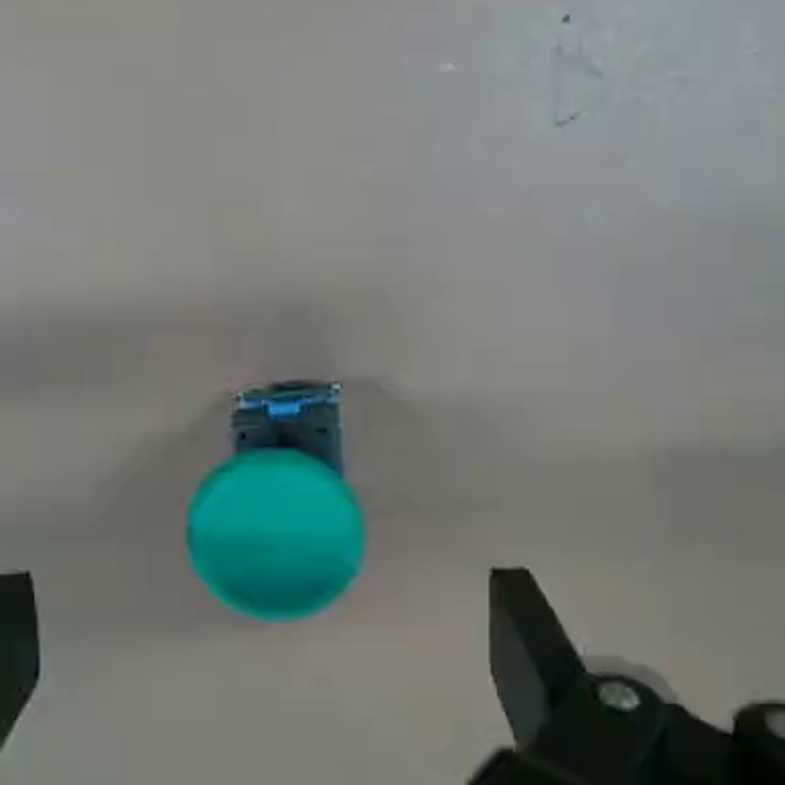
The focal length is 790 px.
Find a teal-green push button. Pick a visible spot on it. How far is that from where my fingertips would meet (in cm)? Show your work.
Where the fingertips would meet: pixel (270, 577), depth: about 15.6 cm
Teal-green push button: pixel (276, 520), depth: about 16.7 cm
Forward = object depth - fingertip depth = 16.7 - 15.6 = 1.1 cm
Right of the fingertips: about 0.1 cm
Down from the fingertips: about -0.8 cm
Straight-line distance = sqrt(forward^2 + right^2 + down^2) = sqrt(1.1^2 + 0.1^2 + (-0.8)^2) = 1.4 cm
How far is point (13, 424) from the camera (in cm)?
24.6
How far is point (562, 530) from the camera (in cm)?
24.1
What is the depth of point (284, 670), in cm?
25.1
